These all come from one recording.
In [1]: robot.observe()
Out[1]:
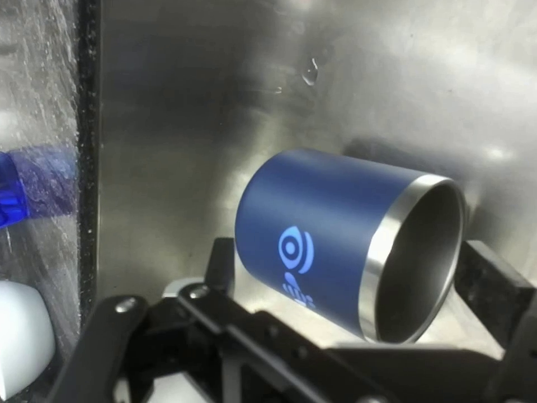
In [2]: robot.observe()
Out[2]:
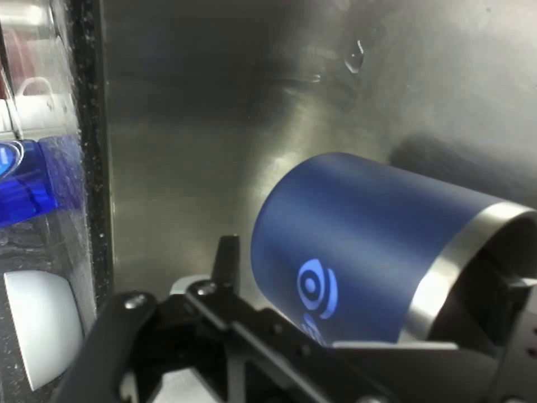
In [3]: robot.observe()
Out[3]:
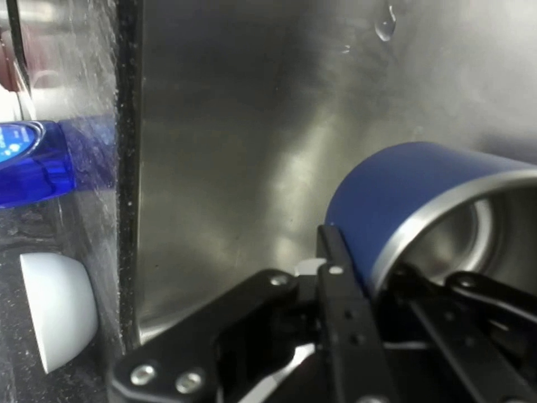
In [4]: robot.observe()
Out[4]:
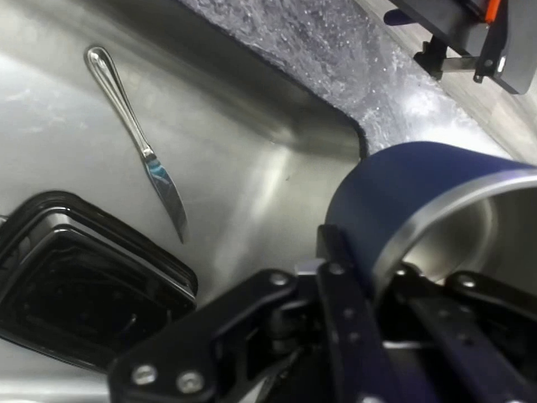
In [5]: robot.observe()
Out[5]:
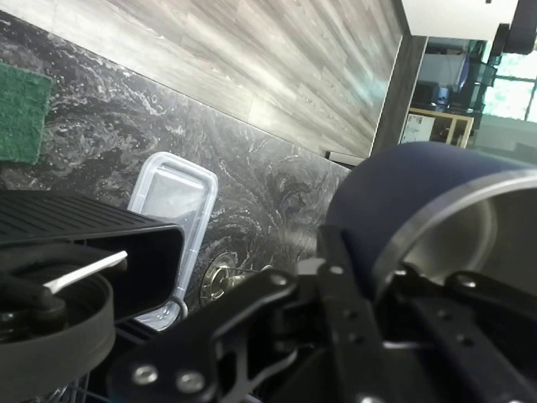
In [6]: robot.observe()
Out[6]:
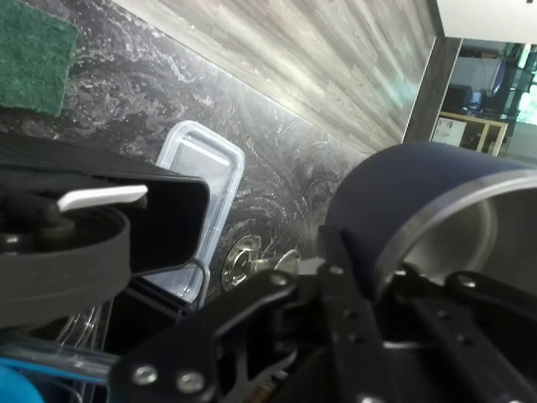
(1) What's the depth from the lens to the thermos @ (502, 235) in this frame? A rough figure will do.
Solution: The depth of the thermos @ (502, 235) is 19 centimetres.
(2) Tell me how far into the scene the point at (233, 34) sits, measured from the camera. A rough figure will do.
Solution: Relative to the camera, the point at (233, 34) sits at a depth of 189 centimetres.
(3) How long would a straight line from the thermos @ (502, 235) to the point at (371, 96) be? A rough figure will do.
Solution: The distance of the thermos @ (502, 235) from the point at (371, 96) is about 354 centimetres.
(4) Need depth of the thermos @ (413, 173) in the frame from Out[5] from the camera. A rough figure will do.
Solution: In camera coordinates, the thermos @ (413, 173) in the frame from Out[5] has a depth of 14 centimetres.
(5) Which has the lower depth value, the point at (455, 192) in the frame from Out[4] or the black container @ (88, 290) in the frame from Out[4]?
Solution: In the depth comparison of the point at (455, 192) in the frame from Out[4] and the black container @ (88, 290) in the frame from Out[4], the closer one is the point at (455, 192) in the frame from Out[4].
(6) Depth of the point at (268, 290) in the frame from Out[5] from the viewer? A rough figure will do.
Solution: From the lens, the point at (268, 290) in the frame from Out[5] is about 12 centimetres away.
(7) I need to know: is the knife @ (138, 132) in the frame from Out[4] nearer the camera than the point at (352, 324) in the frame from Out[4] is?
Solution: No
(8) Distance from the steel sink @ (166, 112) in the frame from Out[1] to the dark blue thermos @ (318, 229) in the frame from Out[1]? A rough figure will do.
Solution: The distance from the dark blue thermos @ (318, 229) in the frame from Out[1] to the steel sink @ (166, 112) in the frame from Out[1] is 15 centimetres.
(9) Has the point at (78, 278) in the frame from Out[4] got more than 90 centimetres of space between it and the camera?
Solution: No
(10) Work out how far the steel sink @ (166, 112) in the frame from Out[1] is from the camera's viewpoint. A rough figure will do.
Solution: The estimated depth of the steel sink @ (166, 112) in the frame from Out[1] from the camera is 30 centimetres.
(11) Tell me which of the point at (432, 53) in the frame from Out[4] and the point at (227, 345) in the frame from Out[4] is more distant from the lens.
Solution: Seen from the camera, of the point at (432, 53) in the frame from Out[4] and the point at (227, 345) in the frame from Out[4] the further one is the point at (432, 53) in the frame from Out[4].
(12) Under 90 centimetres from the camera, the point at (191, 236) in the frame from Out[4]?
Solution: Yes
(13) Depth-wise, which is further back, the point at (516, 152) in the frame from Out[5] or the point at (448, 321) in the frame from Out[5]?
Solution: Checking the point at (516, 152) in the frame from Out[5] against the point at (448, 321) in the frame from Out[5], the farther from the camera turns out to be the point at (516, 152) in the frame from Out[5].
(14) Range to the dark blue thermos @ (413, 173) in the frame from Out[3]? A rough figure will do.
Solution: The z-distance from the camera to the dark blue thermos @ (413, 173) in the frame from Out[3] is 14 centimetres.
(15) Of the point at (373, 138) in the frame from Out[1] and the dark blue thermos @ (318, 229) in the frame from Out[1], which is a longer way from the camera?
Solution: Comparing how far the point at (373, 138) in the frame from Out[1] and the dark blue thermos @ (318, 229) in the frame from Out[1] are from the camera, the farther is the point at (373, 138) in the frame from Out[1].
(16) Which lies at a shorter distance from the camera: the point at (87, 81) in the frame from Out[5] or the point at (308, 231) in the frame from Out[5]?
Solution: From the camera's viewpoint, the closer of the point at (87, 81) in the frame from Out[5] and the point at (308, 231) in the frame from Out[5] is the point at (87, 81) in the frame from Out[5].
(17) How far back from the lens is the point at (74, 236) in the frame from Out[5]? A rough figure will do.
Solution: The camera sees the point at (74, 236) in the frame from Out[5] at a depth of 22 centimetres.
